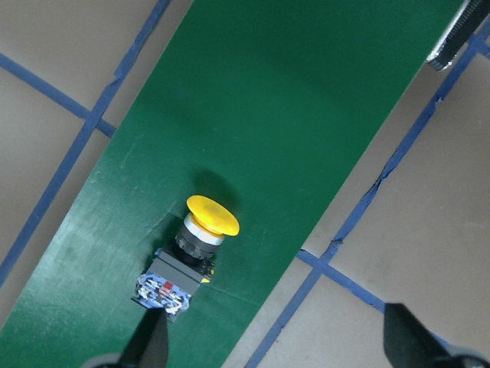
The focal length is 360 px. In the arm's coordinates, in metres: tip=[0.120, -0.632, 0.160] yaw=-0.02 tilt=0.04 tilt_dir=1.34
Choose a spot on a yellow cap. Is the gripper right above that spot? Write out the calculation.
Yellow cap: pixel (217, 220)
Where the gripper would land: (262, 257)
Error right in the image ≈ -0.031 m
Error up in the image ≈ 0.028 m
Image right, in the arm's axes = (cos(yaw), sin(yaw)) = (cos(-0.02), sin(-0.02)) = (1.000, -0.020)
Image up, in the arm's axes = (-sin(yaw), cos(yaw)) = (0.020, 1.000)
Move = error right · image right + error up · image up = -0.031 · (1.000, -0.020) + 0.028 · (0.020, 1.000) = (-0.030, 0.029) m
Target = tip + move = (0.120, -0.632) + (-0.030, 0.029) = (0.090, -0.603) m
Length of the move = √((-0.030)² + 0.029²) = 0.042 m
Lined up (within 0.02 m)? 0.042 ≥ 0.02, so no
